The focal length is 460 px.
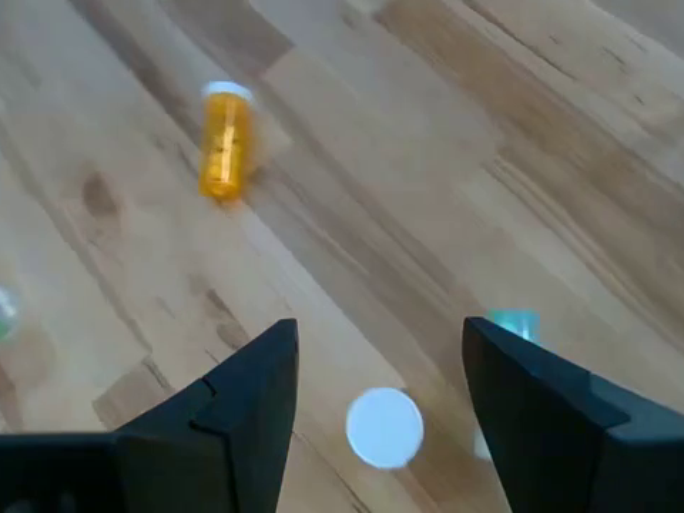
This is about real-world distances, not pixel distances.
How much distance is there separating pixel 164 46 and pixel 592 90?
263mm

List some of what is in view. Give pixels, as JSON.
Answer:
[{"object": "white cap", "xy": [381, 426]}]

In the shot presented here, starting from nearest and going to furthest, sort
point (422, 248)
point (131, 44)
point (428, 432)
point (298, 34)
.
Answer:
1. point (428, 432)
2. point (422, 248)
3. point (298, 34)
4. point (131, 44)

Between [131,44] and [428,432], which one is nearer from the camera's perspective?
[428,432]

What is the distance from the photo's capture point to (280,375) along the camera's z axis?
0.083 meters

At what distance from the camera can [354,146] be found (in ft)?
0.852

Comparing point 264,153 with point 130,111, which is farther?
point 130,111

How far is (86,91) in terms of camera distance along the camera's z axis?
305 mm

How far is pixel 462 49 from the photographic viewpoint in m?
0.266

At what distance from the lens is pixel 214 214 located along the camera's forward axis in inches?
10.30

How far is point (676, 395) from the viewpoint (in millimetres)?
198

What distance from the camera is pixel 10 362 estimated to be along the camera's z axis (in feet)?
0.841

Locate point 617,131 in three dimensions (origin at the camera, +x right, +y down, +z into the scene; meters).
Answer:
(0.143, -0.064, 0.237)

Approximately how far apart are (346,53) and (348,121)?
0.048 meters

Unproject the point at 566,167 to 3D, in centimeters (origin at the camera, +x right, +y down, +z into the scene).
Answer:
(11.5, -4.6, 23.6)

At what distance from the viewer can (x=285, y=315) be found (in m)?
0.238

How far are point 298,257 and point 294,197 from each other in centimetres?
3.5

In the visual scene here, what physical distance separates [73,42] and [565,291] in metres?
0.352
